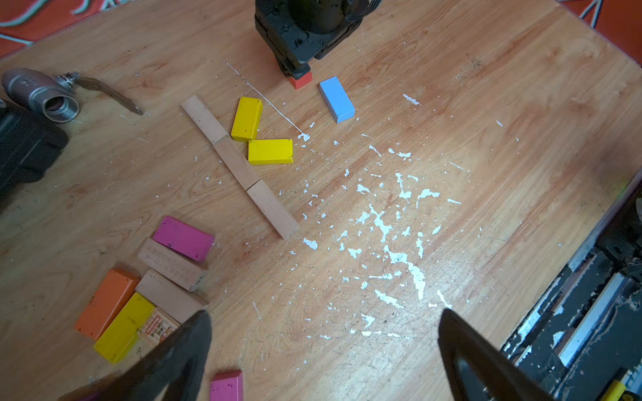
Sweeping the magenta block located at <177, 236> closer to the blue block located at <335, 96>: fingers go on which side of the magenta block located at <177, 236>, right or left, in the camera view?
left
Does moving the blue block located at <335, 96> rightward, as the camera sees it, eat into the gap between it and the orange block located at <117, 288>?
no
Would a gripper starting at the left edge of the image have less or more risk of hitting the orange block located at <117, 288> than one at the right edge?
more
